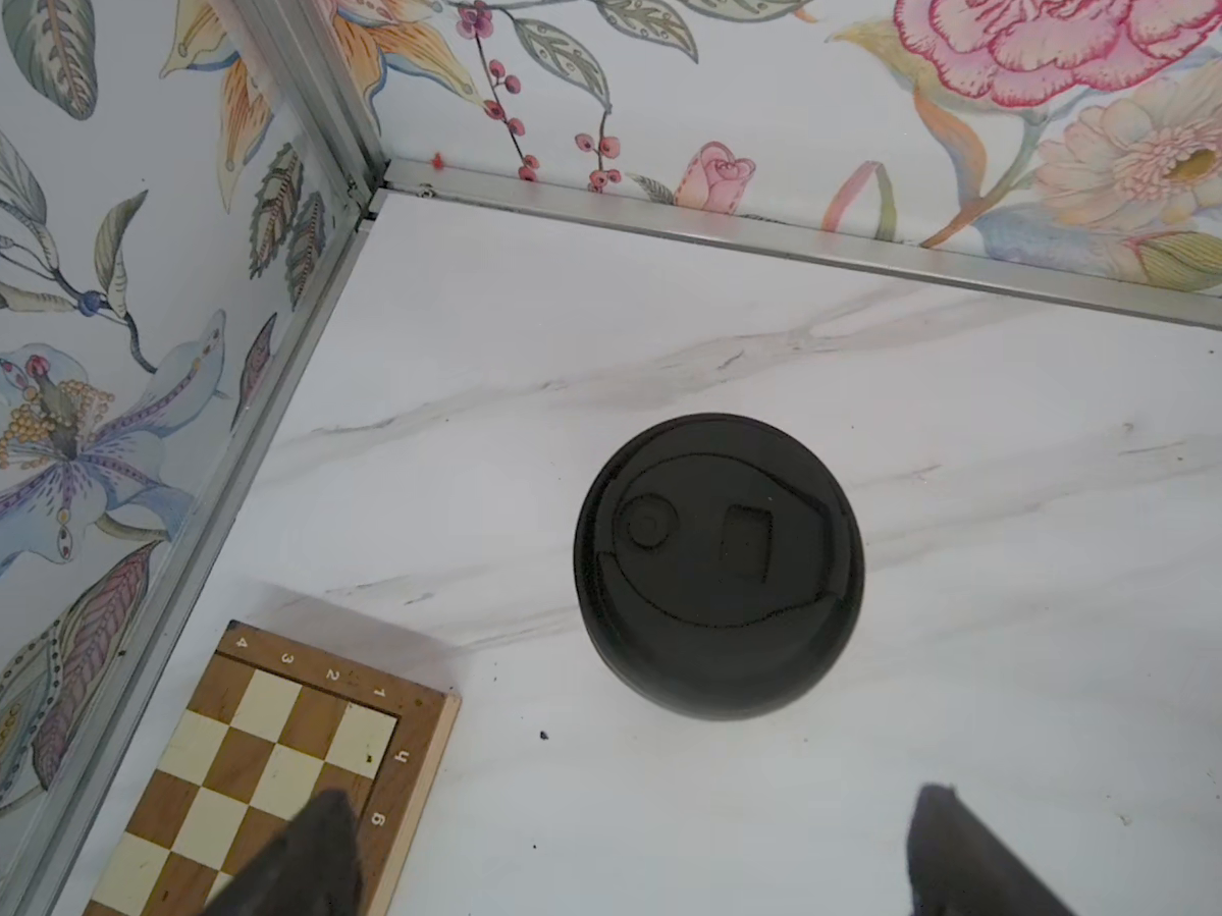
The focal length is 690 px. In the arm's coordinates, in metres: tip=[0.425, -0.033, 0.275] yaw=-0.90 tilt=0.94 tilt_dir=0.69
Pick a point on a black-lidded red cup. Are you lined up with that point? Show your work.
Black-lidded red cup: pixel (720, 567)
Spot straight below the gripper: (650, 817)
Error right in the picture ≈ 0.023 m
Error up in the picture ≈ 0.061 m
Picture right, in the arm's axes = (cos(yaw), sin(yaw)) = (cos(-0.90), sin(-0.90)) = (0.622, -0.783)
Picture up, in the arm's axes = (-sin(yaw), cos(yaw)) = (0.783, 0.622)
Move = error right · picture right + error up · picture up = 0.023 · (0.622, -0.783) + 0.061 · (0.783, 0.622) = (0.062, 0.020) m
New position = tip + move = (0.425, -0.033) + (0.062, 0.020) = (0.487, -0.013) m
Length of the move = √(0.062² + 0.020²) = 0.065 m
Lined up (within 0.02 m)? 0.065 ≥ 0.02, so no
